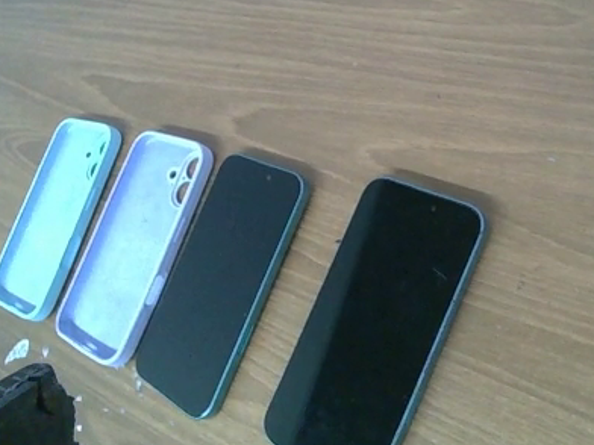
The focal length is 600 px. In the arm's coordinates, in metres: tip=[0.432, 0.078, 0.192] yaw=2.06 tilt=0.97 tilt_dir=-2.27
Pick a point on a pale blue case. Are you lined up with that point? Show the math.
Pale blue case: at (38, 253)
Spot straight below the gripper: (564, 425)
Error right in the image ≈ -0.361 m
Error up in the image ≈ 0.130 m
Image right, in the arm's axes = (cos(yaw), sin(yaw)) = (cos(2.06), sin(2.06)) = (-0.470, 0.883)
Image up, in the arm's axes = (-sin(yaw), cos(yaw)) = (-0.883, -0.470)
Move = error right × image right + error up × image up = -0.361 × (-0.470, 0.883) + 0.130 × (-0.883, -0.470) = (0.055, -0.380) m
Goal = tip + move = (0.432, 0.078) + (0.055, -0.380) = (0.487, -0.302) m
Distance to move = √(0.055² + (-0.380)²) = 0.384 m
Lined up (within 0.02 m)? 0.384 ≥ 0.02, so no
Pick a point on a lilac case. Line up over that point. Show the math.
Lilac case: at (153, 200)
Spot straight below the gripper: (564, 425)
Error right in the image ≈ -0.245 m
Error up in the image ≈ 0.149 m
Image right, in the arm's axes = (cos(yaw), sin(yaw)) = (cos(2.06), sin(2.06)) = (-0.470, 0.883)
Image up, in the arm's axes = (-sin(yaw), cos(yaw)) = (-0.883, -0.470)
Move = error right × image right + error up × image up = -0.245 × (-0.470, 0.883) + 0.149 × (-0.883, -0.470) = (-0.016, -0.286) m
Goal = tip + move = (0.432, 0.078) + (-0.016, -0.286) = (0.416, -0.208) m
Distance to move = √((-0.016)² + (-0.286)²) = 0.286 m
Lined up before the move (within 0.02 m)? 0.286 ≥ 0.02, so no
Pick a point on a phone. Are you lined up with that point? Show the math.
Phone: at (231, 258)
Spot straight below the gripper: (564, 425)
Error right in the image ≈ -0.171 m
Error up in the image ≈ 0.096 m
Image right, in the arm's axes = (cos(yaw), sin(yaw)) = (cos(2.06), sin(2.06)) = (-0.470, 0.883)
Image up, in the arm's axes = (-sin(yaw), cos(yaw)) = (-0.883, -0.470)
Move = error right × image right + error up × image up = -0.171 × (-0.470, 0.883) + 0.096 × (-0.883, -0.470) = (-0.004, -0.196) m
Goal = tip + move = (0.432, 0.078) + (-0.004, -0.196) = (0.428, -0.118) m
Distance to move = √((-0.004)² + (-0.196)²) = 0.196 m
Lined up (within 0.02 m)? 0.196 ≥ 0.02, so no
